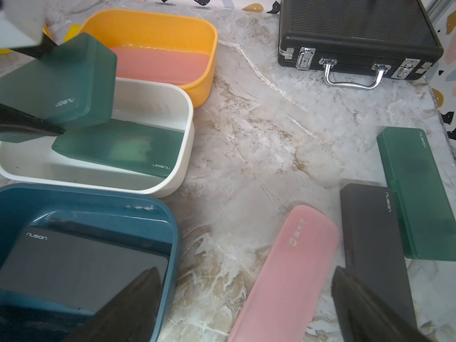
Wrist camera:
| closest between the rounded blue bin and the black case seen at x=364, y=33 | the rounded blue bin |
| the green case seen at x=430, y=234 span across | 77 millimetres |
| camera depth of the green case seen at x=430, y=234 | 268 millimetres |
